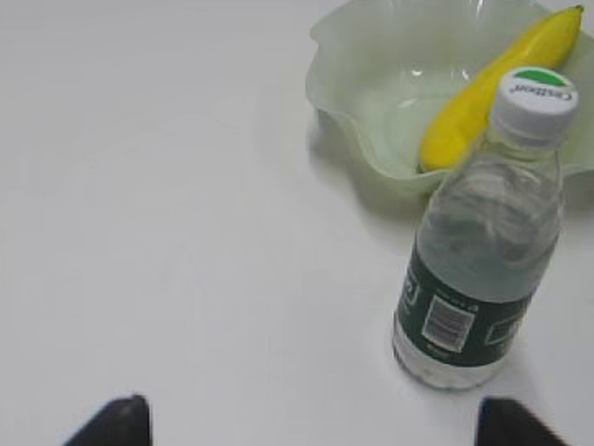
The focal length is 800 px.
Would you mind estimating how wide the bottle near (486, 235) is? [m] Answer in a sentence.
The bottle near (486, 235) has a width of 0.054 m.
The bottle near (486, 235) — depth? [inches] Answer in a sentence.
The bottle near (486, 235) has a depth from the camera of 13.3 in.
